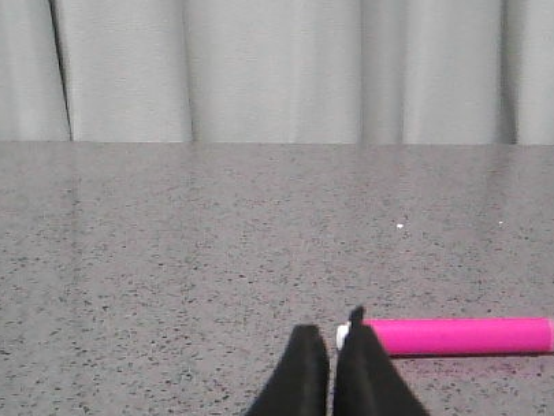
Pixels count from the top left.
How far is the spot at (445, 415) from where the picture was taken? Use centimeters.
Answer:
Roughly 27.0 centimeters.
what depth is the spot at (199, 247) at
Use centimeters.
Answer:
It's 42.0 centimeters away.
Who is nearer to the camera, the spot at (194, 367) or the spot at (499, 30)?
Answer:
Going with the spot at (194, 367).
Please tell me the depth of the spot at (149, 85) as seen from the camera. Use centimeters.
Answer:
It's about 61.3 centimeters away.
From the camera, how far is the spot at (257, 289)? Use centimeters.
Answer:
36.8 centimeters.
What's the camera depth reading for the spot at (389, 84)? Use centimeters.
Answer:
Close to 64.0 centimeters.
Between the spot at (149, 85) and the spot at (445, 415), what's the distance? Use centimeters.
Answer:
Roughly 43.3 centimeters in a straight line.
